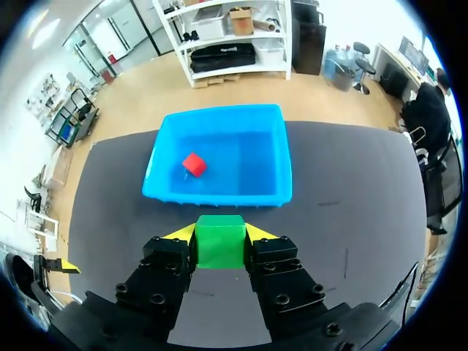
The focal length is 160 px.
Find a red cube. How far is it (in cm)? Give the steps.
Pixel: (194, 164)
Endpoints: (187, 156), (203, 172)
Size in the image = √((203 - 187)² + (172 - 156)²) = 23 px
Actual size ≈ 4.1 cm
Depth = focal length × actual size / size in the image = 160 × 4.1 / 23 = 28.5 cm
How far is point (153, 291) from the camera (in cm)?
4.4
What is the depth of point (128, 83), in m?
2.23
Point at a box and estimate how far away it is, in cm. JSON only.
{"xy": [219, 189], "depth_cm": 27.6}
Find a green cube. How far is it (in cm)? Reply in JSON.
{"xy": [221, 241], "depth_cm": 8.9}
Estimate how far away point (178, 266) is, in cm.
6.2
